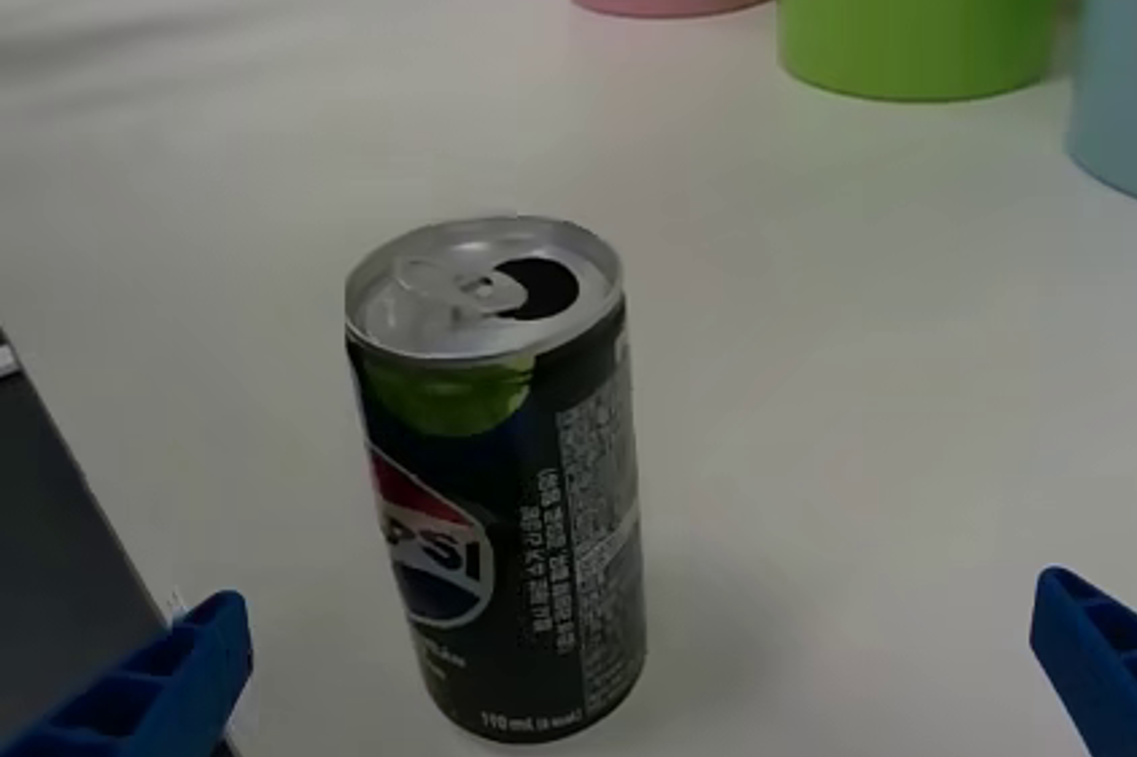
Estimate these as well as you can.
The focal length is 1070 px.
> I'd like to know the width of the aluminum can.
About 0.050m
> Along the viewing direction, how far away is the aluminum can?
About 0.188m
